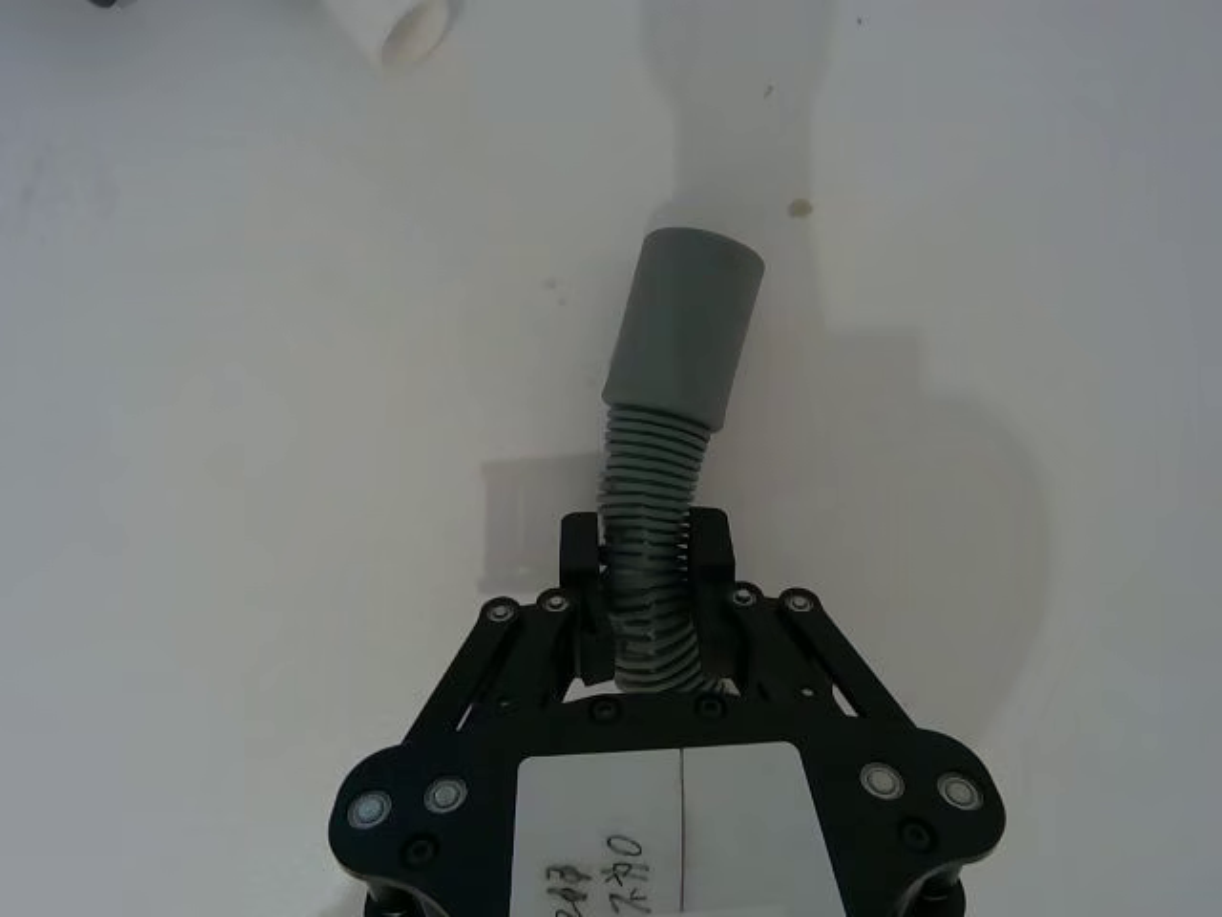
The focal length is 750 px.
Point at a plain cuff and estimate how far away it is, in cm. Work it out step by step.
Pixel: (686, 316)
Opposite edges: (662, 409), (709, 232)
Apparent size = sqrt((709 - 662)^2 + (409 - 232)^2) = 183 px
True size: about 3.9 cm
Distance = focal length * true size / apparent size = 750 * 3.9 / 183 = 16.0 cm
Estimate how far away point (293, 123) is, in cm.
16.0
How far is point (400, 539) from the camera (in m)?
0.167
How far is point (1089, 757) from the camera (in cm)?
16.1
